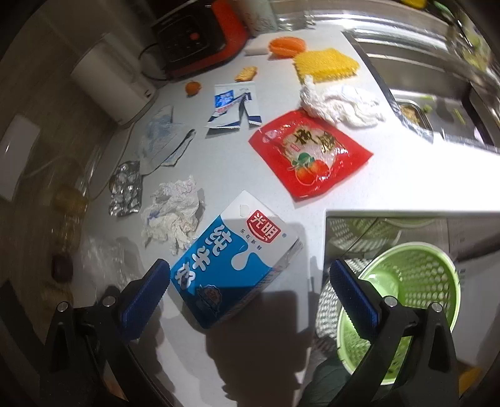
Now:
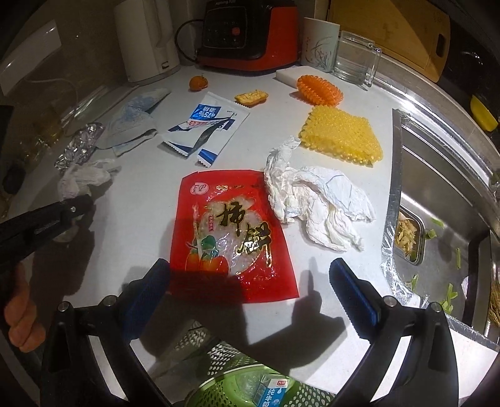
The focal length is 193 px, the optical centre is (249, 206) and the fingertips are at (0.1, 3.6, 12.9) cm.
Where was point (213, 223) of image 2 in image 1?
[297, 146]
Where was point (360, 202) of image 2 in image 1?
[365, 95]
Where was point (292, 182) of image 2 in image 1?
[323, 101]
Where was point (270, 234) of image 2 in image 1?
[332, 134]
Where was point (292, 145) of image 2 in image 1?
[310, 80]
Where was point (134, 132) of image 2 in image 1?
[175, 141]
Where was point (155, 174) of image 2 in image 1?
[223, 152]
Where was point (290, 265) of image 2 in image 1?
[355, 143]
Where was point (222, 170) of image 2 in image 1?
[274, 119]
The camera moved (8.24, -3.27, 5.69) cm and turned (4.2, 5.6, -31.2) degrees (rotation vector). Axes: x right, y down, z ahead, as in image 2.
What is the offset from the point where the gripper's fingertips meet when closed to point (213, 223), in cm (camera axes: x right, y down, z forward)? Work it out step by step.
Same point in image 1: (297, 146)
Lens distortion: small
Without the rotation = (297, 146) rotated by (-4.2, -5.6, 31.2) degrees = (297, 189)
Shift in x = 297 - 213 = 84 px
Pixels from centre = 297 - 249 = 48 px
Depth = (focal length * move right - pixels from centre * move ahead) / shift = (193 * 8.24 - 48 * 5.69) / 84 = (1590.32 - 273.12) / 84 = 1317.2 / 84 = 15.7 cm
Right of the camera = (x - centre x) * depth / focal length = (213 - 249) * 15.7 / 193 = -2.9 cm
Down from the camera = (y - centre y) * depth / focal length = (223 - 206) * 15.7 / 193 = 1.4 cm
Offset = (right, down, depth) - fingertips = (-2.9, 1.4, 15.7) - (0.1, 3.6, 12.9) = (-3.0, -2.2, 2.8) cm
Is that point where the fingertips would close? no
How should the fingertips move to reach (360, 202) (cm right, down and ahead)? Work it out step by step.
Same point in image 1: (365, 95)
Lens distortion: too large to triangulate
Depth ~ 15.5 cm
Right of the camera ~ 10.1 cm
Down from the camera ~ -0.4 cm
Offset = (right, down, depth) - fingertips = (10.1, -0.4, 15.5) - (0.1, 3.6, 12.9) = (10.0, -4.0, 2.6) cm
Is that point where the fingertips would close? no
